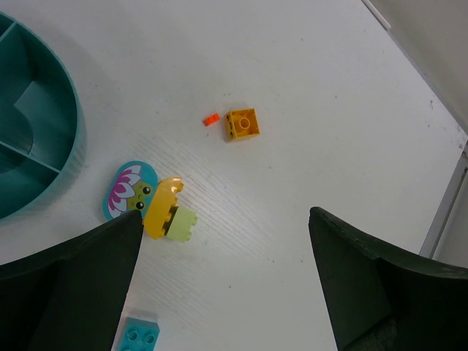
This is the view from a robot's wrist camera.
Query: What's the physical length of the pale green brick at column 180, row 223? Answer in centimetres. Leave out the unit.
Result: 3.2
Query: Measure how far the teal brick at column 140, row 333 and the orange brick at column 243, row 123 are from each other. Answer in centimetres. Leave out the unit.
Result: 23.9
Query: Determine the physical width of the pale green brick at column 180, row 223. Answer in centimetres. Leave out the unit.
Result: 2.1
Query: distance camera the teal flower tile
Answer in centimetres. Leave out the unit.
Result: 26.3
